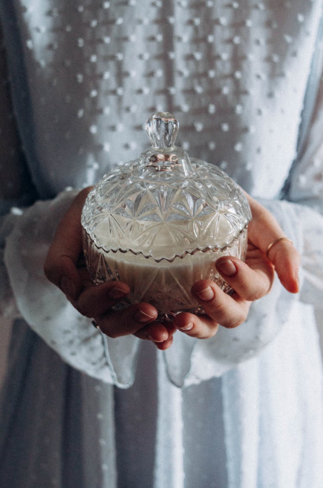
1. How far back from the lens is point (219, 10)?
55.6cm.
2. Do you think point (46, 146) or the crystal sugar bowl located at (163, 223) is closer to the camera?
The crystal sugar bowl located at (163, 223).
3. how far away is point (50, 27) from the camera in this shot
55.8cm.
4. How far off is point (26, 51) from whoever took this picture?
56.0cm.
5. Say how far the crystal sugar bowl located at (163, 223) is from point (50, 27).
24.5cm.
